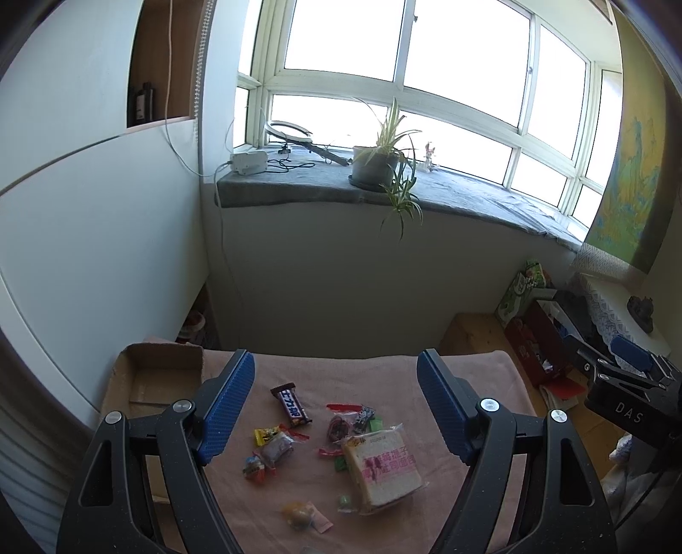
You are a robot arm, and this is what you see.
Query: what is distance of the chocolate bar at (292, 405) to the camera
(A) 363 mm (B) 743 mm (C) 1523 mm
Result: (A)
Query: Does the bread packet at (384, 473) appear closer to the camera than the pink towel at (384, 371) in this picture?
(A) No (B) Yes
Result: (B)
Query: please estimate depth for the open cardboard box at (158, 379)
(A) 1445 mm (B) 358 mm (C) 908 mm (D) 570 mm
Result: (B)
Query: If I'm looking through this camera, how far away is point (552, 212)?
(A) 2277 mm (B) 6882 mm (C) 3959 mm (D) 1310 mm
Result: (D)
